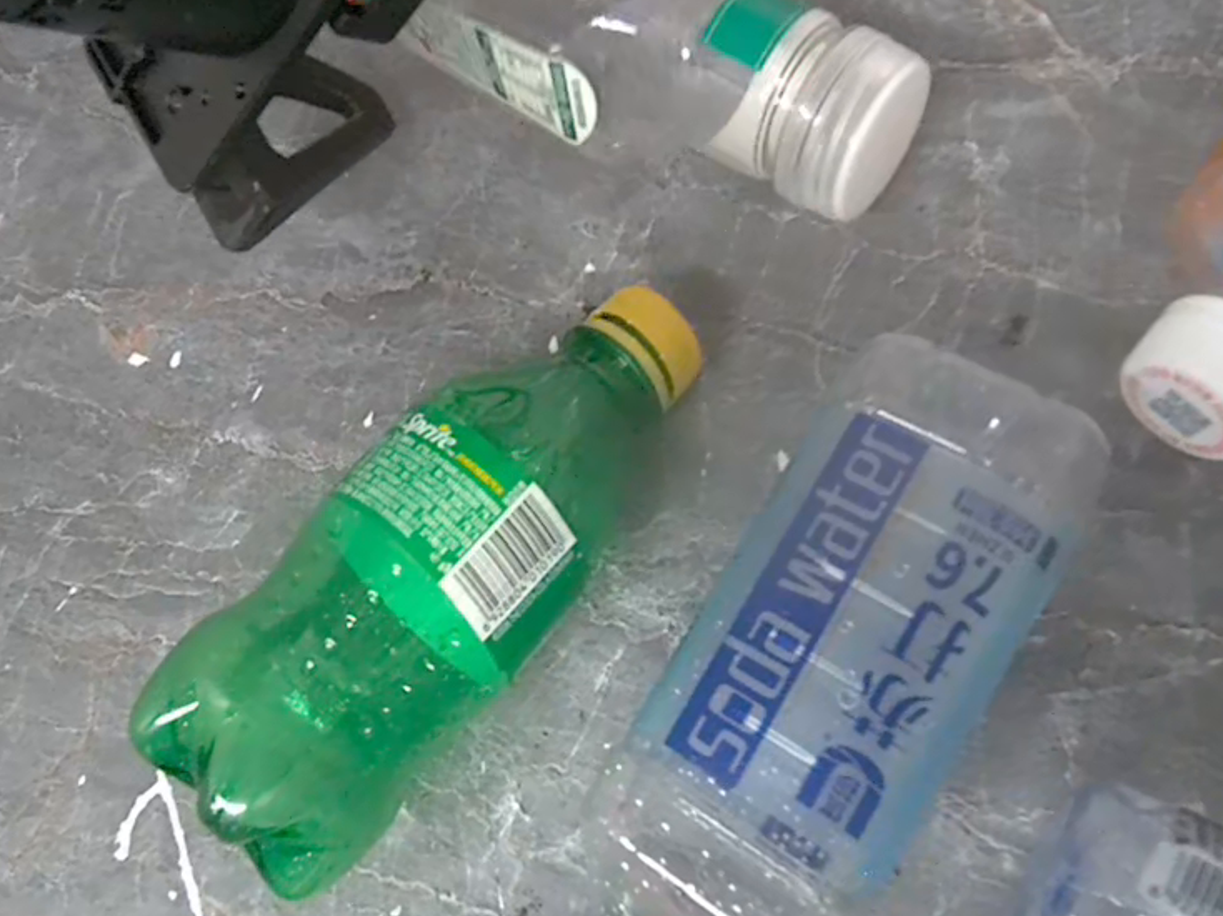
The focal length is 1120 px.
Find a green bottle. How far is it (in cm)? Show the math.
Location: (302, 706)
Endpoints: (203, 816), (691, 329)
Apparent size = sqrt((691 - 203)^2 + (816 - 329)^2) = 689 px
Actual size: about 15.9 cm
Depth = focal length * actual size / apparent size = 1120 * 15.9 / 689 = 25.8 cm
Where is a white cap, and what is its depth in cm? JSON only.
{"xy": [1212, 380], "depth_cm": 22.6}
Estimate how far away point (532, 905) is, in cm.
27.4
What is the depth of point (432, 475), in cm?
25.0
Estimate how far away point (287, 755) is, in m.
0.235
